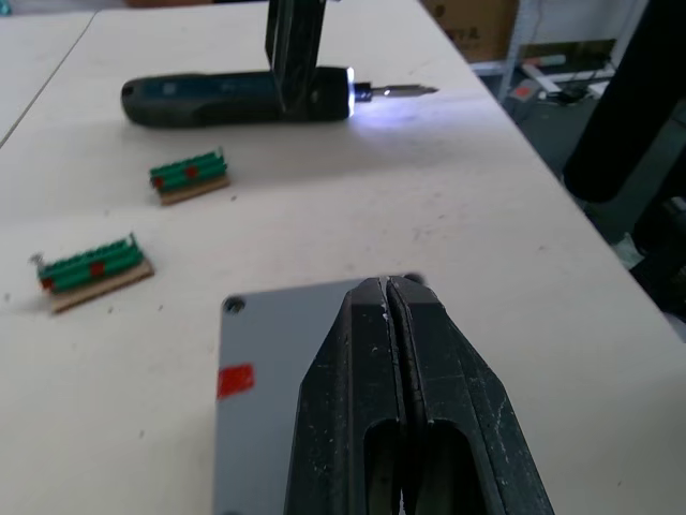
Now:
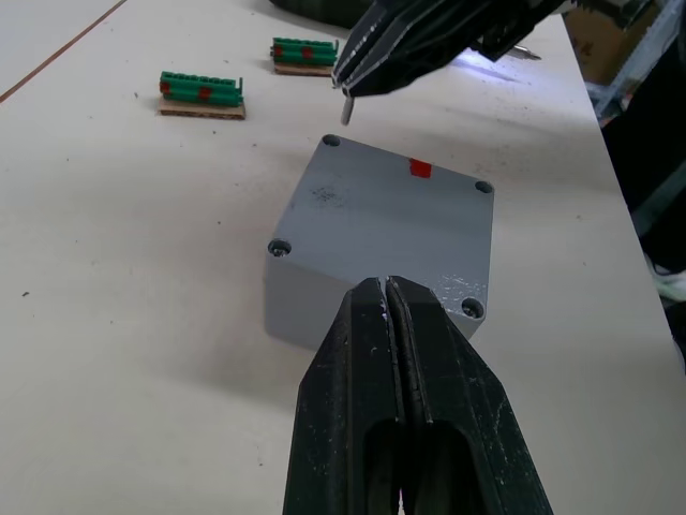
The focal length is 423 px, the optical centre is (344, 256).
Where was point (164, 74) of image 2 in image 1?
[42, 269]
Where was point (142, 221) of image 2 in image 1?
[58, 470]
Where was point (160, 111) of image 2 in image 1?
[54, 310]
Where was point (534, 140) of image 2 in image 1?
[461, 174]
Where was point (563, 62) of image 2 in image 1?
[458, 77]
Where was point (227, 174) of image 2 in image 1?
[147, 358]
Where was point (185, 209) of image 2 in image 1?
[109, 429]
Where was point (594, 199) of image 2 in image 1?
[545, 218]
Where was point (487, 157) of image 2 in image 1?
[421, 215]
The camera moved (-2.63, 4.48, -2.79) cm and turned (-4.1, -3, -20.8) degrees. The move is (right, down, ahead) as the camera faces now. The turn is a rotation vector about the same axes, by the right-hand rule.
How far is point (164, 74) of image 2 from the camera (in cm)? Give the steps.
Same point in image 1: (42, 269)
Lens distortion: small
Corrected for the turn = (42, 269) rotated by (4.1, 3, 20.8) degrees = (91, 138)
Disparity in x = 91 − 164 = -73 px
Pixels from centre = 91 − 344 = -253 px
Depth = (focal length × move right − pixels from centre × move ahead) ÷ disparity = (423 × (-2.63) − (-253) × (-2.79)) ÷ (-73) = (-1112.49 − 705.87) ÷ (-73) = -1818.36 ÷ (-73) = 24.9 cm
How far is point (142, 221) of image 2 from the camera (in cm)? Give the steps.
Same point in image 1: (58, 470)
Lens distortion: small
Corrected for the turn = (58, 470) rotated by (4.1, 3, 20.8) degrees = (47, 324)
Disparity in y = 324 − 221 = 103 px
Pixels from centre = 324 − 256 = 68 px
Depth = (focal length × move down − pixels from centre × move ahead) ÷ disparity = (423 × 4.48 − 68 × (-2.79)) ÷ 103 = (1895.04 − (-189.72)) ÷ 103 = 2084.76 ÷ 103 = 20.2 cm
